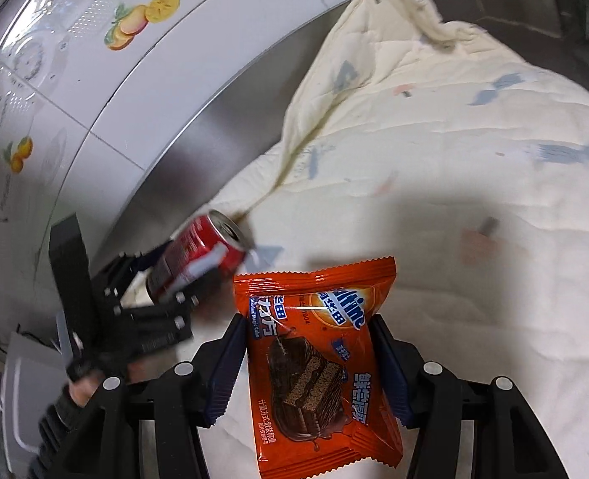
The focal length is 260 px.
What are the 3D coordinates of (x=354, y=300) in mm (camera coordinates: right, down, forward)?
(26, 27, 110)

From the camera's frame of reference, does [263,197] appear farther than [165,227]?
No

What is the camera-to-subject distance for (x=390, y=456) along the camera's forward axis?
7.3 cm

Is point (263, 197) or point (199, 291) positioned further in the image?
point (263, 197)

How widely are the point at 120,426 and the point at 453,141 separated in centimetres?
25.7

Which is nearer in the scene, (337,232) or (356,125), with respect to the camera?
(337,232)

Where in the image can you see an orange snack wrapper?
(315, 368)

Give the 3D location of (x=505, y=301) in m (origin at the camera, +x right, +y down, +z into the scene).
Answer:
(0.117, 0.033, 0.106)

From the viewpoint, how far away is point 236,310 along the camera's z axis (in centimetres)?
23.6

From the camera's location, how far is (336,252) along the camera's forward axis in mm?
197

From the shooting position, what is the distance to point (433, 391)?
5.9 centimetres

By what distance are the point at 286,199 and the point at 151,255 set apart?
0.160 meters

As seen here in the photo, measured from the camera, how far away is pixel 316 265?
0.665 feet

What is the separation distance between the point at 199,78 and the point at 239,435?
14.74 inches

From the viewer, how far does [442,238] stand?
149mm

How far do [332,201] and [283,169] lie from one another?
0.269ft

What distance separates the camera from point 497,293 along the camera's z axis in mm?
111

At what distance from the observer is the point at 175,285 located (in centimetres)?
22.9
